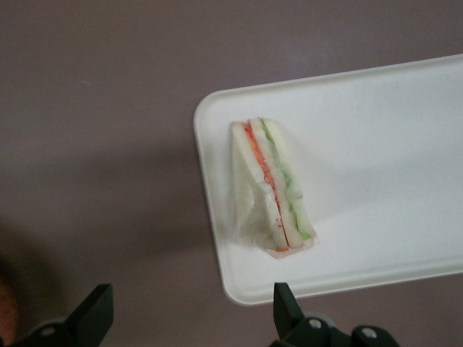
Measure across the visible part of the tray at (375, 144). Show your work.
Physical size ≈ 27.1 cm
Opposite edges: (326, 76), (358, 288)
Size in the image = √((358 − 326)² + (288 − 76)²) = 214 px
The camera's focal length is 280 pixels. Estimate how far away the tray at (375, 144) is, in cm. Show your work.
Depth = focal length × physical size / size in the image = 280 × 27.1 / 214 = 35.5 cm
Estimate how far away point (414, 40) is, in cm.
30.4
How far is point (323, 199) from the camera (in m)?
0.339
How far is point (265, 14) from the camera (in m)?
0.295
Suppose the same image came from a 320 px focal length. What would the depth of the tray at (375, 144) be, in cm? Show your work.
Depth = focal length × physical size / size in the image = 320 × 27.1 / 214 = 40.5 cm
